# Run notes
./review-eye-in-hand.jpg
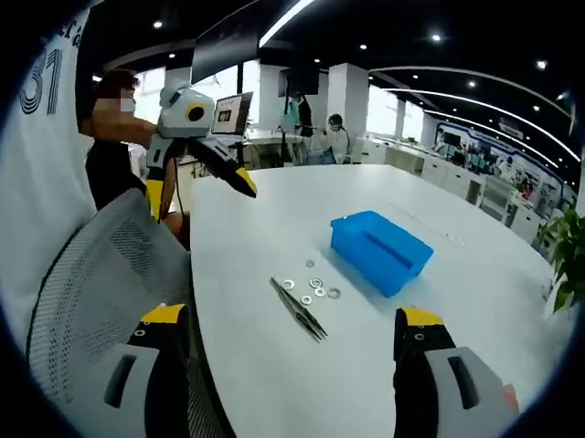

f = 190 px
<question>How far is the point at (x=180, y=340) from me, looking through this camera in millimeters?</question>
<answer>72mm</answer>
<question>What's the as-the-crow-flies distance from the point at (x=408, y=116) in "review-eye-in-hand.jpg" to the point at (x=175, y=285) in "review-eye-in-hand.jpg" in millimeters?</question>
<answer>6576mm</answer>
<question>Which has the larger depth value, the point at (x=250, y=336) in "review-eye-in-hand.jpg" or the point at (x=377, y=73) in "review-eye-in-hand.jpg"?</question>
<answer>the point at (x=377, y=73) in "review-eye-in-hand.jpg"</answer>
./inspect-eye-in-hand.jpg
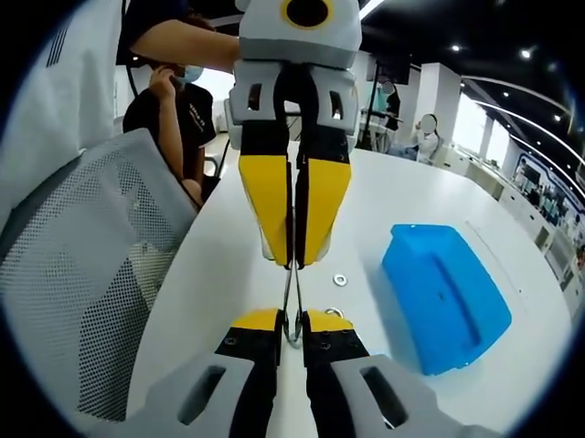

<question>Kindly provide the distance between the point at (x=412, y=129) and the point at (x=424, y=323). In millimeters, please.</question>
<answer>4775mm</answer>
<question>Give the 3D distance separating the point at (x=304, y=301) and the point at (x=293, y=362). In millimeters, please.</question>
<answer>62mm</answer>
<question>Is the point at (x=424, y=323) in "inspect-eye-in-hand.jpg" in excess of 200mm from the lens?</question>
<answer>no</answer>
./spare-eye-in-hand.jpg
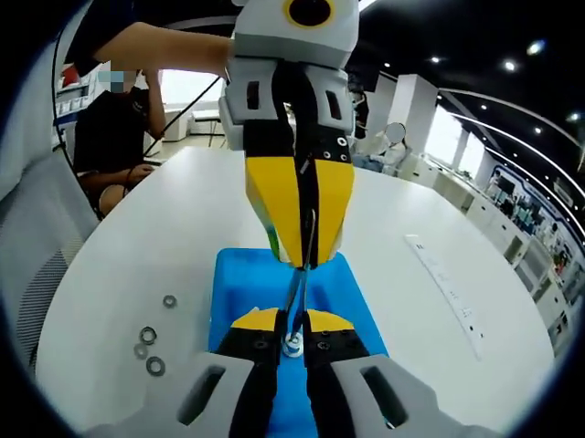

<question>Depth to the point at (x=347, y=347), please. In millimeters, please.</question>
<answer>66mm</answer>
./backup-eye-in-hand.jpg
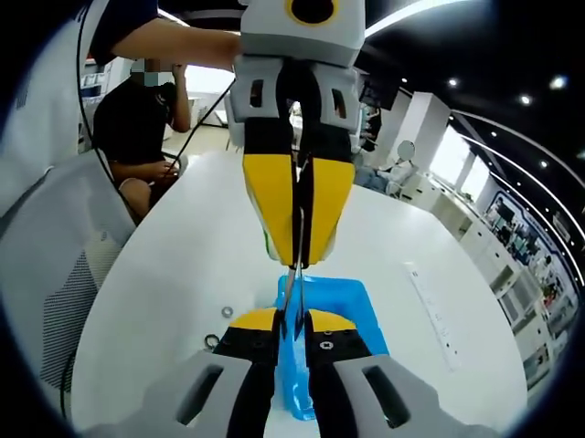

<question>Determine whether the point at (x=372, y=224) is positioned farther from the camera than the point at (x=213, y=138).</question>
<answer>no</answer>
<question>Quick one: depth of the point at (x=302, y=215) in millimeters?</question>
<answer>85mm</answer>
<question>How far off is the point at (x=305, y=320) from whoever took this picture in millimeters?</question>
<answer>99mm</answer>
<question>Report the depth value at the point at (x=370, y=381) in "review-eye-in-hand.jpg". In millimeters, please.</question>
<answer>149mm</answer>
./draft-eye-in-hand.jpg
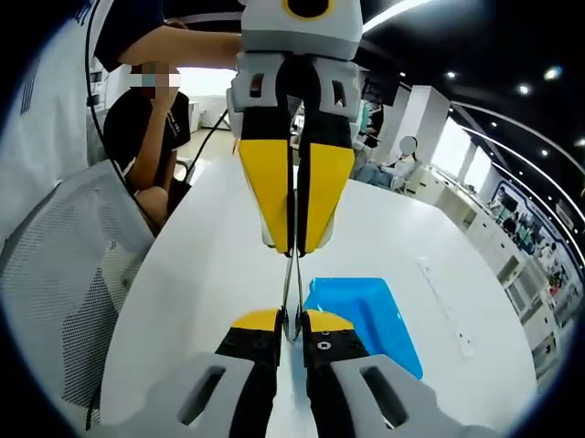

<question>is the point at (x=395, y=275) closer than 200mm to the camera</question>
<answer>no</answer>
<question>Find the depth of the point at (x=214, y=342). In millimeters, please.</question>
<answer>181mm</answer>
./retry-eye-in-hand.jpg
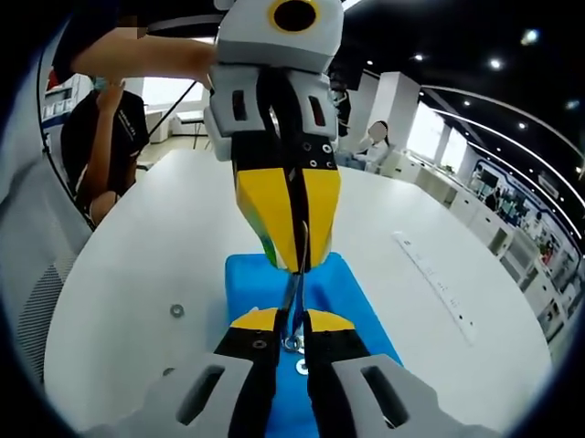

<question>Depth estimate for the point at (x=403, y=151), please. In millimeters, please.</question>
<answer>3187mm</answer>
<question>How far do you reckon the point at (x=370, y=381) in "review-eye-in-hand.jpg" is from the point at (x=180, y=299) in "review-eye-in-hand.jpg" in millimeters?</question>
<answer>286mm</answer>
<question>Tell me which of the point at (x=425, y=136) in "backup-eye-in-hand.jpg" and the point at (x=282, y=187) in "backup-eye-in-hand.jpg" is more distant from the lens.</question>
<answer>the point at (x=425, y=136) in "backup-eye-in-hand.jpg"</answer>
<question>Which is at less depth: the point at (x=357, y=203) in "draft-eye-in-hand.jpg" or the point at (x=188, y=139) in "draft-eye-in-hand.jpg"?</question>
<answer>the point at (x=357, y=203) in "draft-eye-in-hand.jpg"</answer>
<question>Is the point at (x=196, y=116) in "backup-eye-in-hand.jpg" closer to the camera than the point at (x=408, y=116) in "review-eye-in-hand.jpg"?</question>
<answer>yes</answer>
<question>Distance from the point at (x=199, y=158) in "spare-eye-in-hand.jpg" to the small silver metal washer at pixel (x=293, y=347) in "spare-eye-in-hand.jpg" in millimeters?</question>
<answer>544mm</answer>
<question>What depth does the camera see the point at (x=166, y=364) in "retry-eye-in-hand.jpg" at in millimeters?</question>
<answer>108mm</answer>
